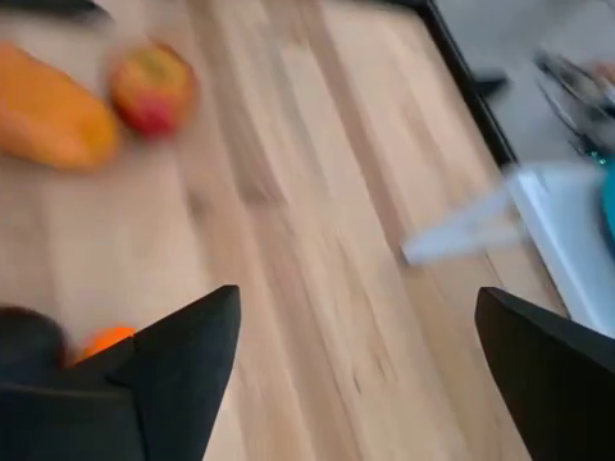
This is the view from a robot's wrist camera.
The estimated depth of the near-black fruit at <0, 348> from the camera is 19 cm.
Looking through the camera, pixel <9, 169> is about 27 cm away.
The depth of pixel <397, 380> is 33 cm.
